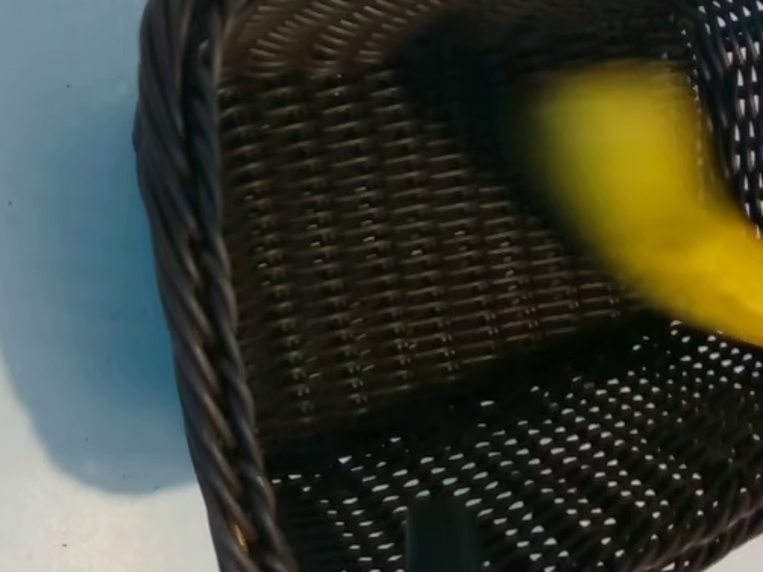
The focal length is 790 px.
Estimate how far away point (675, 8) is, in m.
0.25
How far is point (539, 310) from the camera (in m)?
0.25
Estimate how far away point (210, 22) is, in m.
0.14
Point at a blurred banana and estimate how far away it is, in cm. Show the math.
Position in the image: (649, 199)
Opposite edges: (583, 71), (717, 332)
Apparent span = sqrt((717 - 583)^2 + (332 - 71)^2) = 293 px
Real span: about 9.4 cm
Depth = focal length * real span / apparent span = 790 * 9.4 / 293 = 25.3 cm
